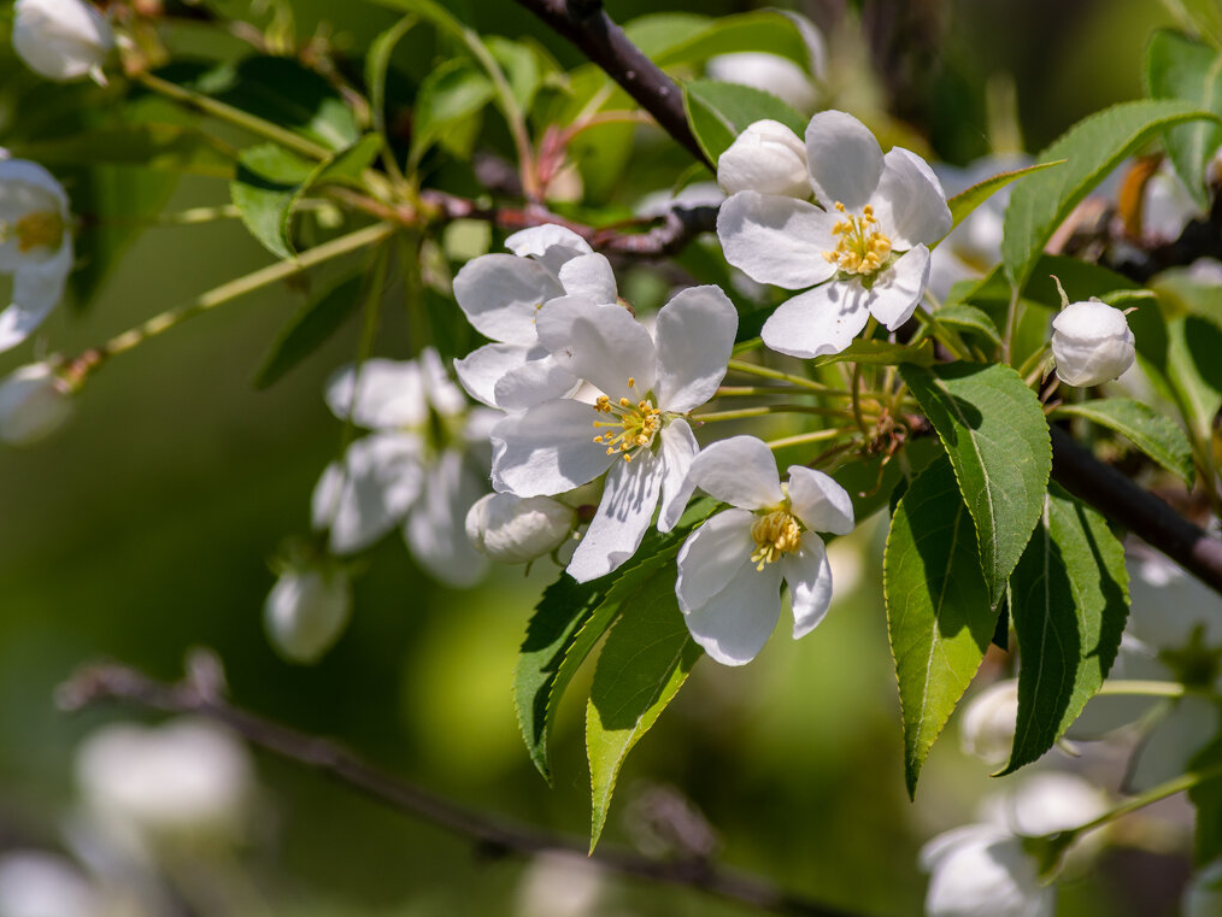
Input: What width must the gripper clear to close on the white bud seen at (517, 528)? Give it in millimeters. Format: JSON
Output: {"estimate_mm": 9}
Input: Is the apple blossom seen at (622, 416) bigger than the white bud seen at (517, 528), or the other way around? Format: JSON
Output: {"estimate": "apple blossom"}
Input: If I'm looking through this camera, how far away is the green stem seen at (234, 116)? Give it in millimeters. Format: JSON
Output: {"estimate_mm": 323}
